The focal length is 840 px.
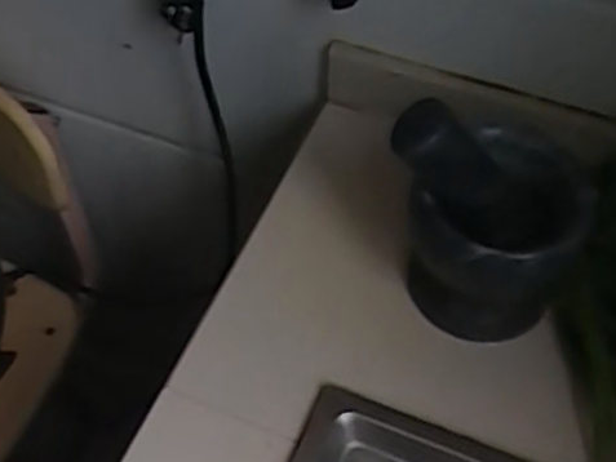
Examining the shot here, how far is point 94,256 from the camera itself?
933 mm

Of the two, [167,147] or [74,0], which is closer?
[74,0]

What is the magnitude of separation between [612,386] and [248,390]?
0.779 feet

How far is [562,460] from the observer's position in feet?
1.753

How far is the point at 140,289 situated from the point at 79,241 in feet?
0.352

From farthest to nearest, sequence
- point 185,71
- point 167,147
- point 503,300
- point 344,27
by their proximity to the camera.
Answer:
point 167,147
point 185,71
point 344,27
point 503,300

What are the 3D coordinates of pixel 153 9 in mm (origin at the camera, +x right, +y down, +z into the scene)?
(-134, -192, 722)

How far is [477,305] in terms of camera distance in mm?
554

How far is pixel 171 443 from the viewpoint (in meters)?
0.538

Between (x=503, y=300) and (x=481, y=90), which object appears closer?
(x=503, y=300)

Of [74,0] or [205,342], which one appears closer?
[205,342]

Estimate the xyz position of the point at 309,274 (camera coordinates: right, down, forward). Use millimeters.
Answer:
(1, 32, 610)

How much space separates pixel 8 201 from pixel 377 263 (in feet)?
1.370

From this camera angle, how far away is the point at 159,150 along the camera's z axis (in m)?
0.869

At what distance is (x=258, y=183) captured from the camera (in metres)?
0.847

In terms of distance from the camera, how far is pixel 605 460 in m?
0.528

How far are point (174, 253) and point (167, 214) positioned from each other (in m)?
0.045

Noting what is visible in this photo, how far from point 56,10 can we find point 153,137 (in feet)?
0.510

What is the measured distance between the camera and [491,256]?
49.2 centimetres

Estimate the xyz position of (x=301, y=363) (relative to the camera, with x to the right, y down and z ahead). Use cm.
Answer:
(-0.4, 9.0, 56.9)

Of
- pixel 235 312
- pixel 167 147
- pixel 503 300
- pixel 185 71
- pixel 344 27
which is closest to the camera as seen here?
pixel 503 300

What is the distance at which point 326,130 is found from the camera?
28.06 inches

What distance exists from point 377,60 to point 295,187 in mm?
121
